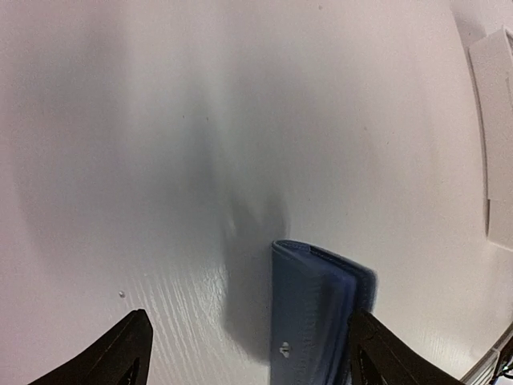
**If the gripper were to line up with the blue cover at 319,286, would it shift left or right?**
Right

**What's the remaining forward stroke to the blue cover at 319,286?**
Roughly 2.5cm

